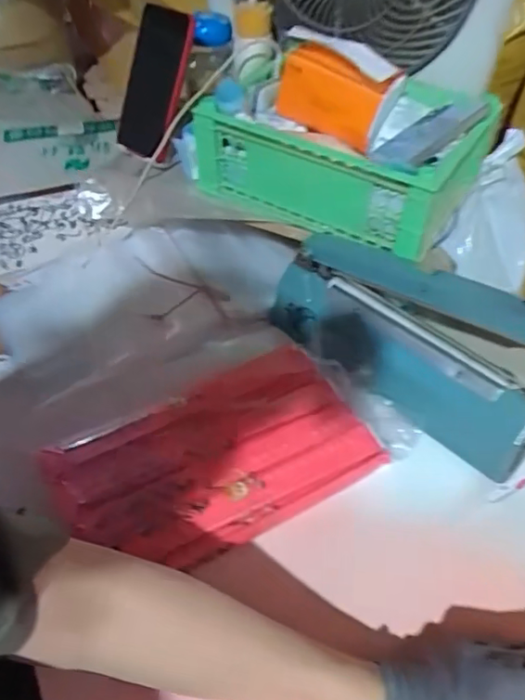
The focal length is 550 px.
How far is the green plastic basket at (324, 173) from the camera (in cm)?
65.6
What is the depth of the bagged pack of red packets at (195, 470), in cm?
50.1
